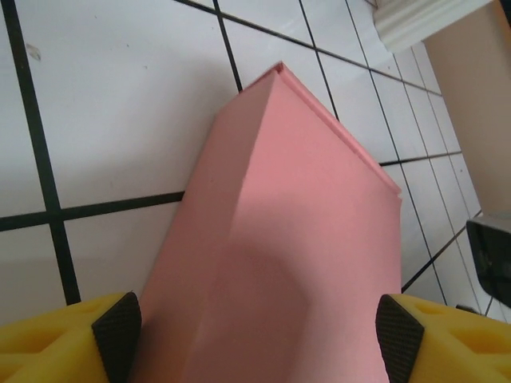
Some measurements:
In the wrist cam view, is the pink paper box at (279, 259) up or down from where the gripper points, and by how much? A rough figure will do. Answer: up by 9 millimetres
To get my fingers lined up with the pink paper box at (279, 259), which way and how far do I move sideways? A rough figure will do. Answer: right by 7 millimetres
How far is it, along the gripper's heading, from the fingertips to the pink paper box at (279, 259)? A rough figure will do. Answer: about 12 millimetres
